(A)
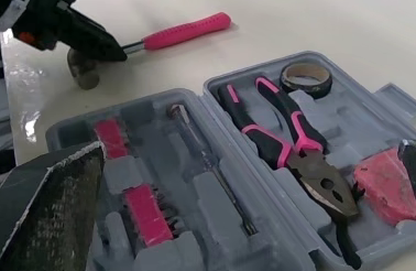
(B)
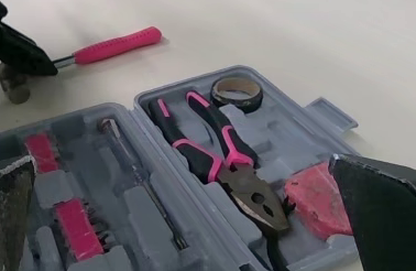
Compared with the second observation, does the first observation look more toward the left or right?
left
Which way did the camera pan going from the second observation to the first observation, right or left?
left
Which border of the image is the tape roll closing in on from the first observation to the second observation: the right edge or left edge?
left edge
